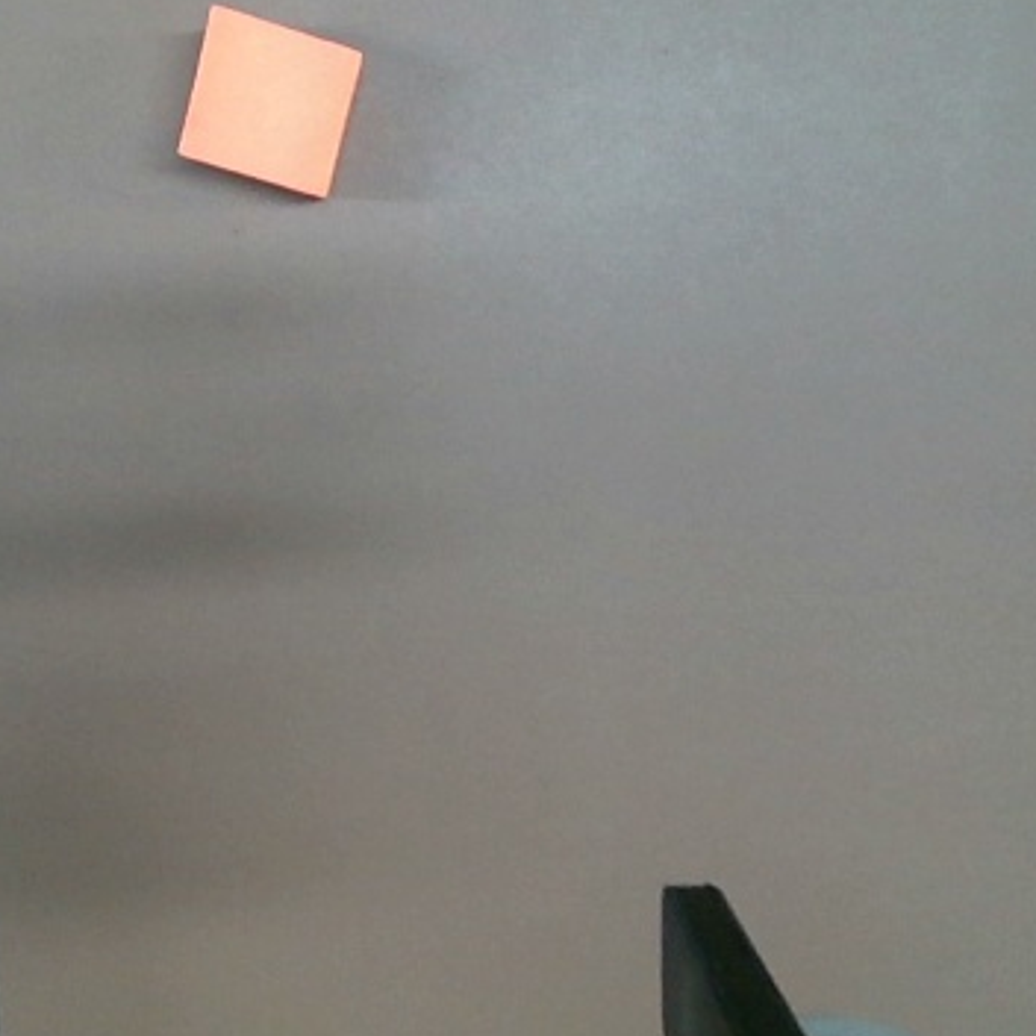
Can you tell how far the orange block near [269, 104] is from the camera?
45.4 cm
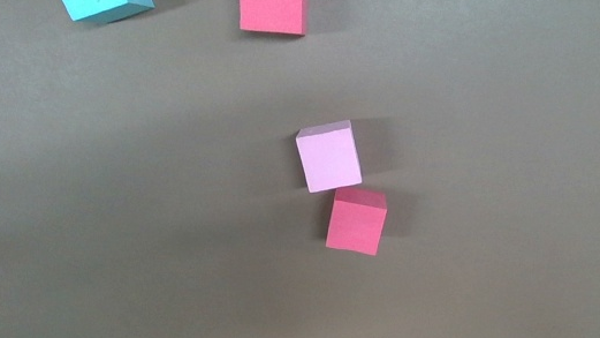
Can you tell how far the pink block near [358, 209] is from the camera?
50.2 cm
